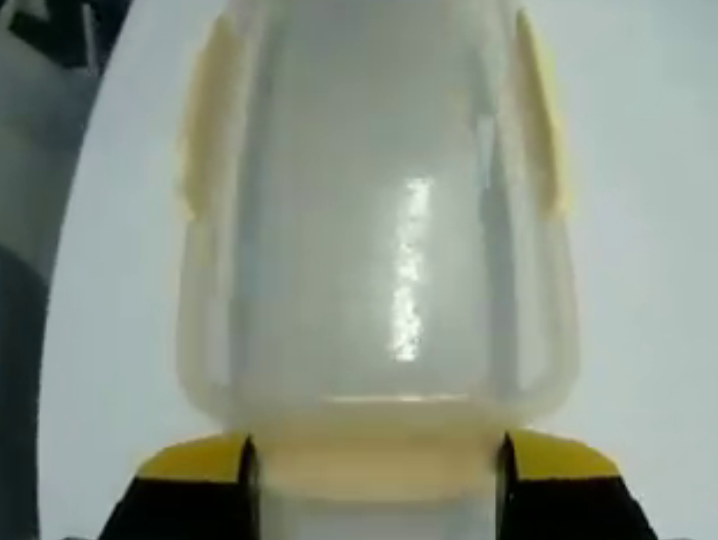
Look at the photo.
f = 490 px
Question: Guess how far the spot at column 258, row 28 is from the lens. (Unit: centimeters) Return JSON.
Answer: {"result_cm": 19.3}

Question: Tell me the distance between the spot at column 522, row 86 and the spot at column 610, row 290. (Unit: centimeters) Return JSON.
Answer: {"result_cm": 9.3}

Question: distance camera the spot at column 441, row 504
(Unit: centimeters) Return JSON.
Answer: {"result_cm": 17.1}

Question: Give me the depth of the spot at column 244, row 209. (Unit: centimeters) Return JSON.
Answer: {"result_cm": 17.8}

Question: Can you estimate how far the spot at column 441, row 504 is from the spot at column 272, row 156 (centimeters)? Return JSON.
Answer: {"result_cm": 14.8}

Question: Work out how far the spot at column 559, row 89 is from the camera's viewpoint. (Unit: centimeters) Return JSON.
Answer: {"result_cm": 21.3}

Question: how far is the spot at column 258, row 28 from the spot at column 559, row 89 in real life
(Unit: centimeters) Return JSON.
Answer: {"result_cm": 14.6}

